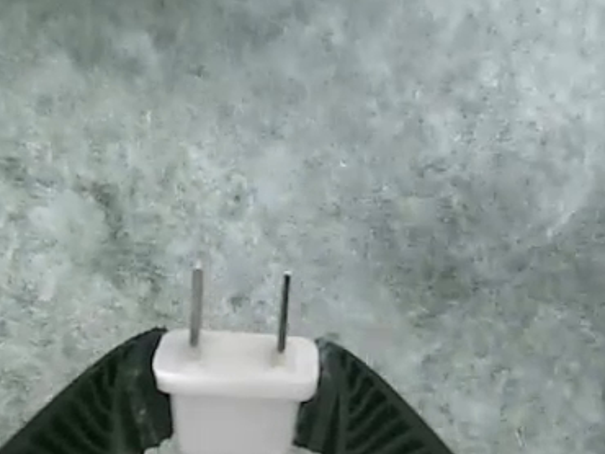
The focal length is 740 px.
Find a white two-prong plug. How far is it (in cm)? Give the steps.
Pixel: (237, 387)
Opposite edges: (157, 383), (294, 434)
Size in pixels = sqrt((294 - 157)**2 + (434 - 383)**2) = 146 px
Physical size ~ 2.2 cm
Depth = focal length * physical size / size in pixels = 740 * 2.2 / 146 = 11.2 cm
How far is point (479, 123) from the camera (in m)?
0.17
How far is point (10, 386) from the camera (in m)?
0.20
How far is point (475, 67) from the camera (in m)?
0.17
